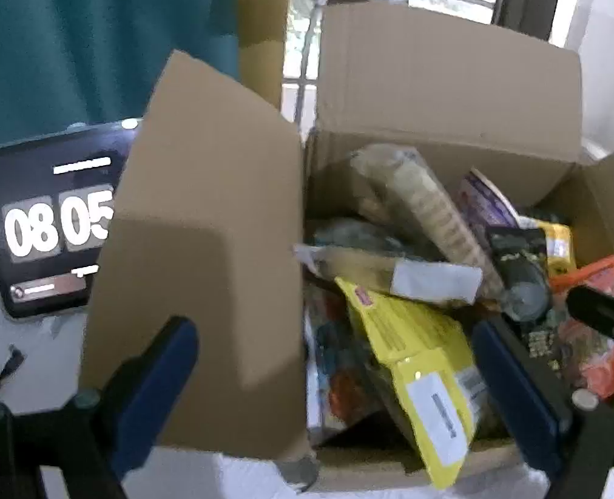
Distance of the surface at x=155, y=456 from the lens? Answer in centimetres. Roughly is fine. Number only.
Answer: 25
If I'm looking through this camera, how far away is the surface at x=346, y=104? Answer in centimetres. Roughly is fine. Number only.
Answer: 27
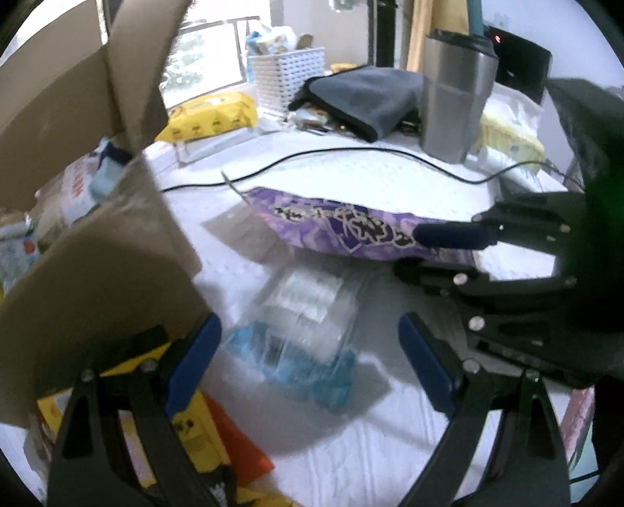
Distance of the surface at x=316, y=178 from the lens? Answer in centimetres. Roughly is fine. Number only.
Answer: 24
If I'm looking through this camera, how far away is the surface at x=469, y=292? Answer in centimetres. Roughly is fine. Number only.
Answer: 10
